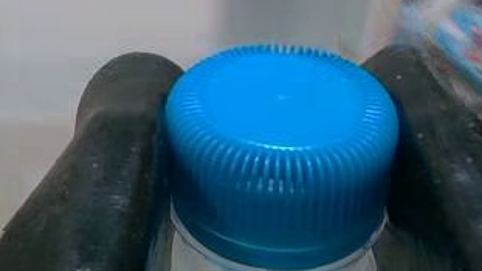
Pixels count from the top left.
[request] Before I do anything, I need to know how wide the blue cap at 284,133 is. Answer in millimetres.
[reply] My estimate is 25 mm.
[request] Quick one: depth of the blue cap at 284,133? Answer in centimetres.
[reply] Around 7.3 cm.
